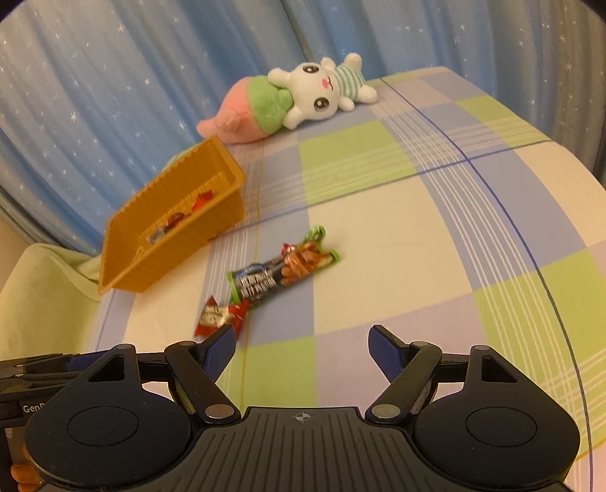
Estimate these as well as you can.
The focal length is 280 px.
What's the depth of pixel (490, 392) in this frame (m)? Tell me briefly.
Around 0.056m.
Is pixel (486, 372) in front of pixel (285, 282), as seen from the camera? Write 1 for yes and 0 for no.
1
In terms of distance to the camera, which is greater: pixel (279, 170) or pixel (521, 190)? Answer in a sentence.
Pixel (279, 170) sits farther back.
Measure the straight-line distance from pixel (490, 392) to pixel (285, 282). In m, please. Tell me briefly.
0.237m
What is the distance between the camera and pixel (217, 409) (m)? Tell me briefly.
Estimated at 0.057m.
